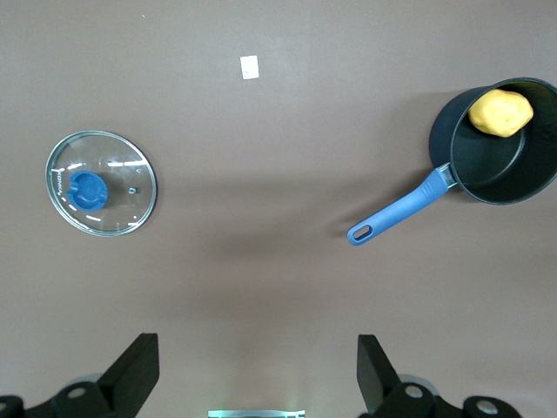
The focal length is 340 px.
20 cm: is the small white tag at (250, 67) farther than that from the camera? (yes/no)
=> Yes
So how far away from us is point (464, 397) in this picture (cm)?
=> About 66.7 cm.
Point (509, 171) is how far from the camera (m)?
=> About 0.541 m from the camera.
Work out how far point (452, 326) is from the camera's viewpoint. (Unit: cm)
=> Its depth is about 62.2 cm.
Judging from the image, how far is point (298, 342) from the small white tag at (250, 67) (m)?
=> About 0.478 m apart.
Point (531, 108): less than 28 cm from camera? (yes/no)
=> No
